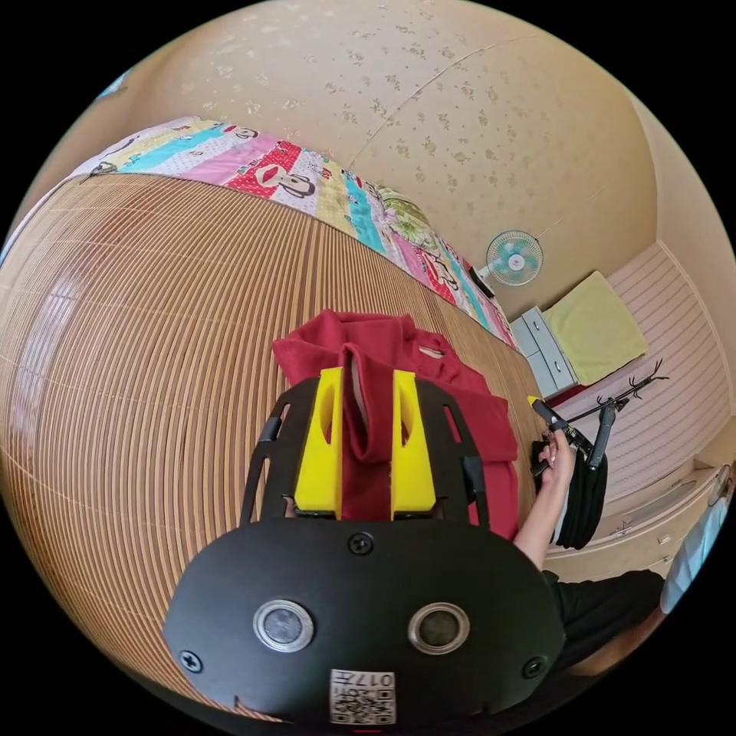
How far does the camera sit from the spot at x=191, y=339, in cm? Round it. The depth is 19 centimetres.
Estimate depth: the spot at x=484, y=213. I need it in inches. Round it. It's about 46 inches away.
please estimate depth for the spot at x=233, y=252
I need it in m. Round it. Its depth is about 0.27 metres.
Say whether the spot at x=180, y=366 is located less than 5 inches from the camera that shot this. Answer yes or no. no
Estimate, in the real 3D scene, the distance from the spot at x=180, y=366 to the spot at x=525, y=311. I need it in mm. They're about 3016 millimetres apart.
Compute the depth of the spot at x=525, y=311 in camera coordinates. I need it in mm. The camera is 2206 millimetres from the spot at x=525, y=311.
